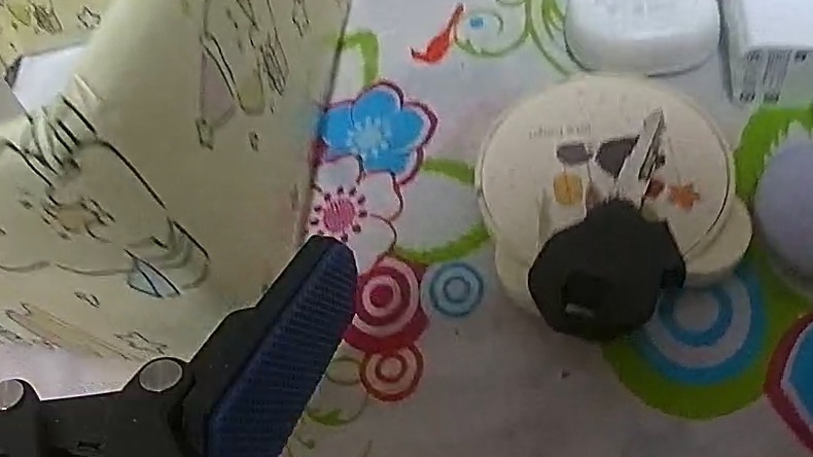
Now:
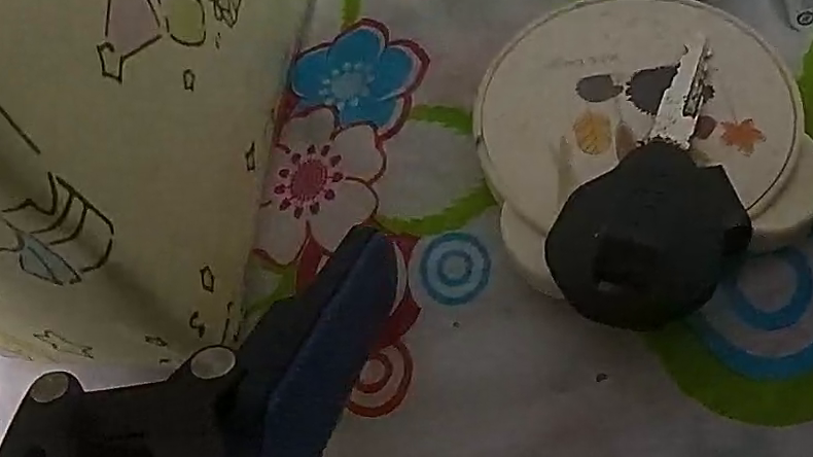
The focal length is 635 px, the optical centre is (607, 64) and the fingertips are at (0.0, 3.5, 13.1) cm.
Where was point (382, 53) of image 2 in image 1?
[398, 111]
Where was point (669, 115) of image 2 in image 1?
[627, 178]
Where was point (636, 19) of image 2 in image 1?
[606, 97]
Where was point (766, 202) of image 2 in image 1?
[699, 249]
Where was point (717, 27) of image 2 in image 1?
[672, 105]
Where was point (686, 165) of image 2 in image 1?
[638, 220]
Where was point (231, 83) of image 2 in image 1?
[281, 139]
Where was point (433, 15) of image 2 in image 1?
[440, 81]
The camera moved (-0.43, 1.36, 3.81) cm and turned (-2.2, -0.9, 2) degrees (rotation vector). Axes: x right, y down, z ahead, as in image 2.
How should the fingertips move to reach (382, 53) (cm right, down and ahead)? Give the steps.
Match in image 1: (398, 111)
Lens distortion: too large to triangulate
Depth by eye ≈ 16.7 cm
Right of the camera ≈ -6.2 cm
Down from the camera ≈ -0.3 cm
Offset = (right, down, depth) − fingertips = (-6.2, -0.3, 16.7) − (0.0, 3.5, 13.1) = (-6.2, -3.8, 3.6) cm
Would the fingertips close on that exact spot? no
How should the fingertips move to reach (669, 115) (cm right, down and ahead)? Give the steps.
Match in image 1: (627, 178)
Lens distortion: small
Without the rotation = (627, 178) rotated by (2.2, 0.9, -2) degrees = (640, 152)
Parallax in y = 152 − 115 = 37 px
Pixels from centre = 152 − 64 = 88 px
Depth = (focal length × move down − pixels from centre × move ahead) ÷ parallax = (635 × 1.36 − 88 × 3.81) ÷ 37 = (863.6 − 335.28) ÷ 37 = 528.32 ÷ 37 = 14.3 cm
Right of the camera = (x − centre x) × depth ÷ focal length = (669 − 607) × 14.3 ÷ 635 = 1.4 cm
Down from the camera = (y − centre y) × depth ÷ focal length = (115 − 64) × 14.3 ÷ 635 = 1.1 cm
Offset = (right, down, depth) − fingertips = (1.4, 1.1, 14.3) − (0.0, 3.5, 13.1) = (1.4, -2.4, 1.2) cm
Would the fingertips close on that exact spot? no
